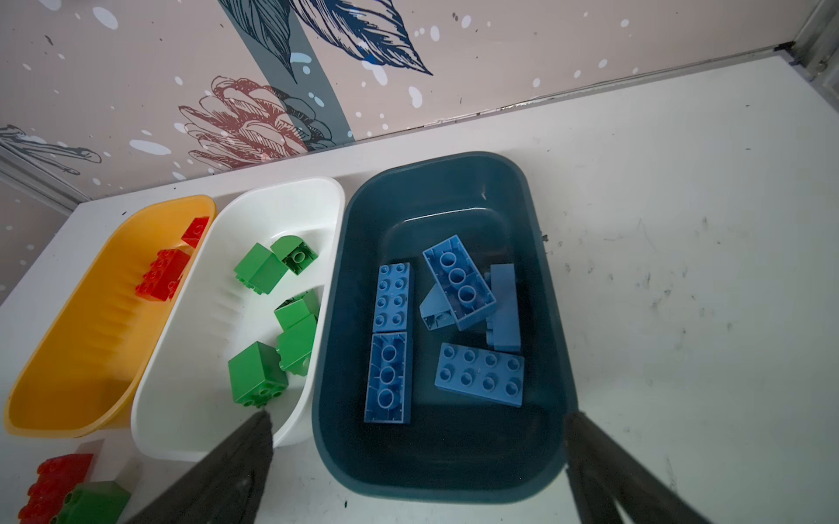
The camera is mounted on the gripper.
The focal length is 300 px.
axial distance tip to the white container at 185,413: 4.5 in
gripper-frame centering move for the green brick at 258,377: left by 5.3 in, down by 4.4 in
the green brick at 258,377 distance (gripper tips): 8.4 in
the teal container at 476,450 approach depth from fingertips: 2.7 in
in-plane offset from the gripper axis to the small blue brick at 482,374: right by 2.0 in, down by 3.3 in
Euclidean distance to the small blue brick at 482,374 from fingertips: 5.5 in
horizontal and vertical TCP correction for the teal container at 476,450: right by 1.7 in, down by 4.9 in
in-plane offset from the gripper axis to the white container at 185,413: left by 8.0 in, down by 5.7 in
